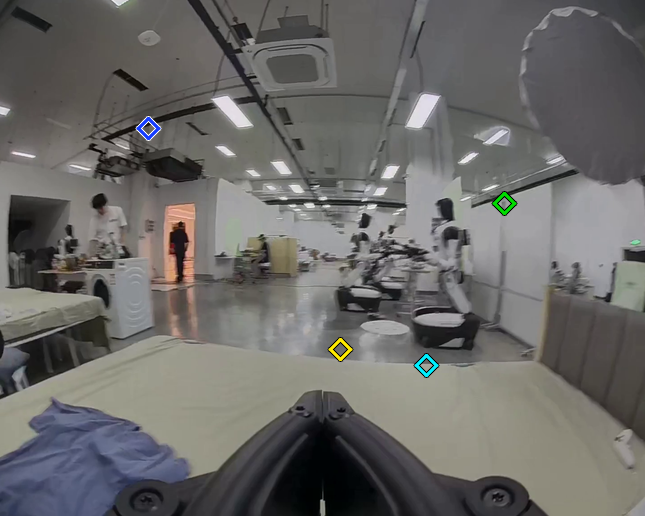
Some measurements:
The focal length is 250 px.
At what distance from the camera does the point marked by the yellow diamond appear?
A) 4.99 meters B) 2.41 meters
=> B
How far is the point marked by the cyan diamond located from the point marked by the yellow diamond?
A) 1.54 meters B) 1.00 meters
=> A
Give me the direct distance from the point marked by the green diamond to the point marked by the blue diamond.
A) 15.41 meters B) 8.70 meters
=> B
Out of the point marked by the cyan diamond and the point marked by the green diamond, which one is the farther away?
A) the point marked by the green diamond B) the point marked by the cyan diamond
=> A
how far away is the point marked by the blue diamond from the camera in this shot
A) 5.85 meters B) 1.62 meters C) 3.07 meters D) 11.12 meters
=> A
